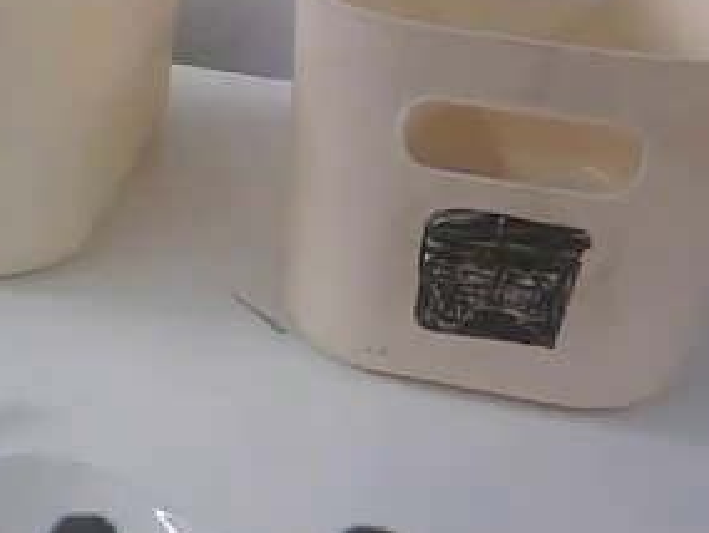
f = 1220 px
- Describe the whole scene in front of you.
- You are looking down at a white surface with two pale plastic containers on it, one cut off at the left and the other at the right. The right one has an oval handle opening with a roughly square area of dark scribbling below it. A short dark line lies on the surface between them, and a clear curved edge and some dark shapes show along the bottom of the view.
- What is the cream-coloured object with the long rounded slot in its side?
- It is a plastic storage bin with a cut-out handle.
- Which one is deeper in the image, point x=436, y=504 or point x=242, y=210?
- Point x=242, y=210, by depth.
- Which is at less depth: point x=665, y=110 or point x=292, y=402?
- Point x=665, y=110 is closer.
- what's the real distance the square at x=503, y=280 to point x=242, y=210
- Around 6.9 inches, point to point.
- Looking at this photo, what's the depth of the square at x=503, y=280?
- That's 16.1 inches.
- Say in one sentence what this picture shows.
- Two cream-coloured plastic containers stand on a white surface, and the one on the right has a handle slot and a patch of black scribble on its side.
